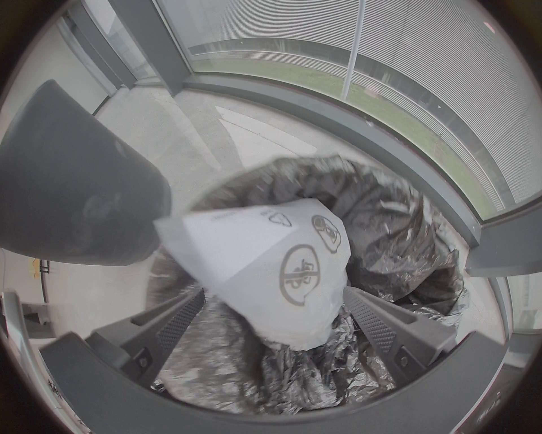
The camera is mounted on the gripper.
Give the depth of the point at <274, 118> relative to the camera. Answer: 0.406 m.
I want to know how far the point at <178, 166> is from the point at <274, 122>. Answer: 0.329 m.
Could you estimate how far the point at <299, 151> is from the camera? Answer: 0.362 m.
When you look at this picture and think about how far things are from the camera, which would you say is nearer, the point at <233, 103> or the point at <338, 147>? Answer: The point at <338, 147>.
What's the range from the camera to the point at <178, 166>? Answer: 0.397 m.
